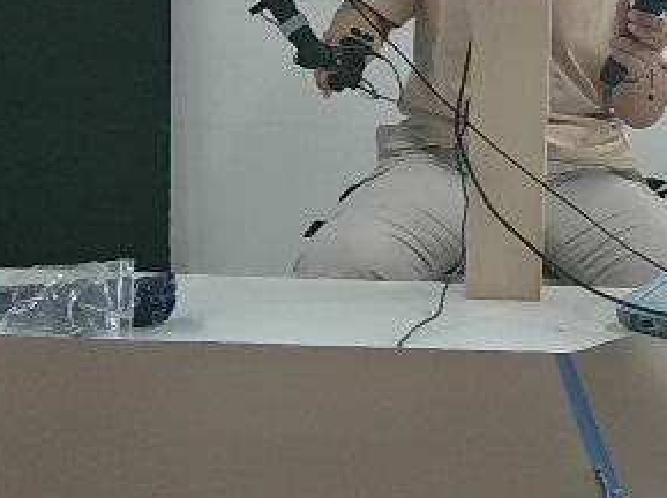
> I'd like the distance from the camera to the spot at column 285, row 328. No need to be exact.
approx. 117 cm
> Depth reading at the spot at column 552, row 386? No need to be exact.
approx. 62 cm
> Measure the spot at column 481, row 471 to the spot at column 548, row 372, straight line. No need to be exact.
approx. 16 cm
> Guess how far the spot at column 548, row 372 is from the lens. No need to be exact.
approx. 65 cm
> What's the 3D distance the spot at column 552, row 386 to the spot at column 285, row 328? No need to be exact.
approx. 57 cm
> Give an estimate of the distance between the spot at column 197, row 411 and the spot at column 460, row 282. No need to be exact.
approx. 83 cm
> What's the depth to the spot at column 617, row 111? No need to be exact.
approx. 171 cm
